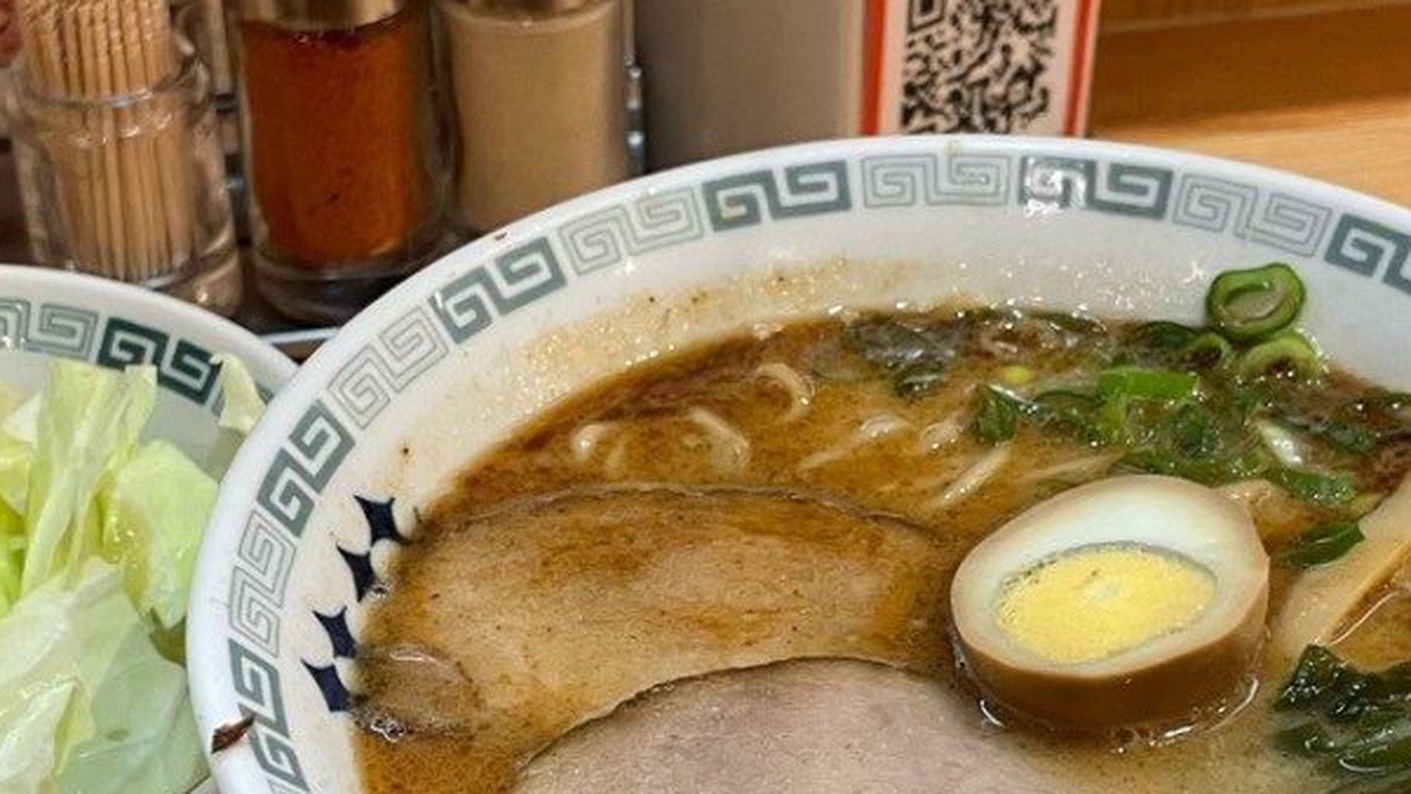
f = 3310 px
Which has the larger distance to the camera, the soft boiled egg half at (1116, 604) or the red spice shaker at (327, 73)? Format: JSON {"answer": "red spice shaker"}
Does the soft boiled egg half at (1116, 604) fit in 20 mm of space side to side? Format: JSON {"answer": false}
